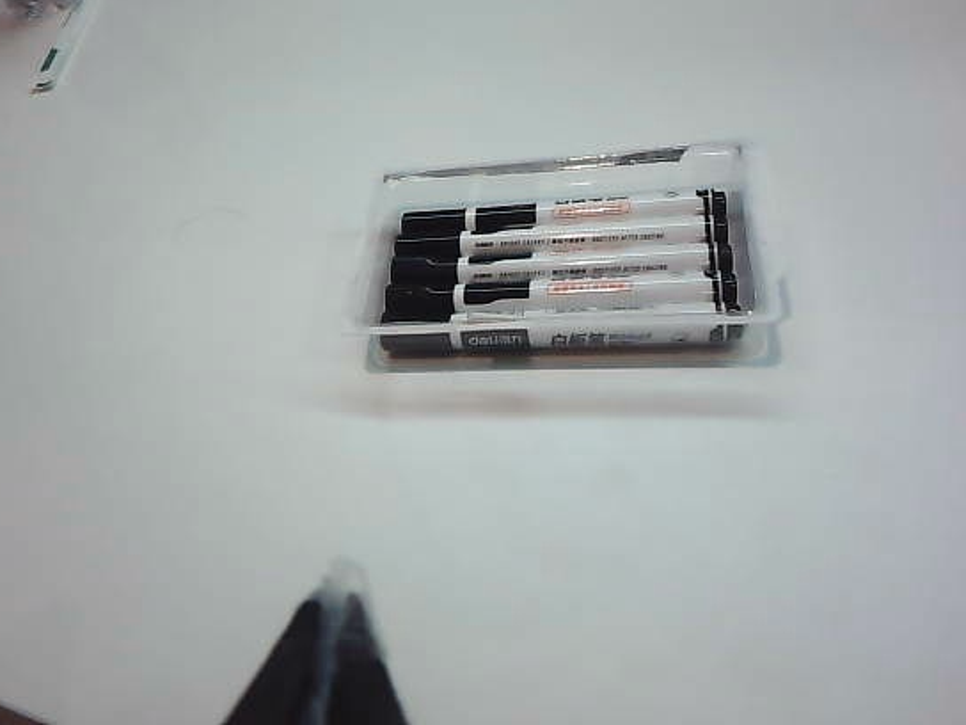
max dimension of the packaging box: 6.9 in.
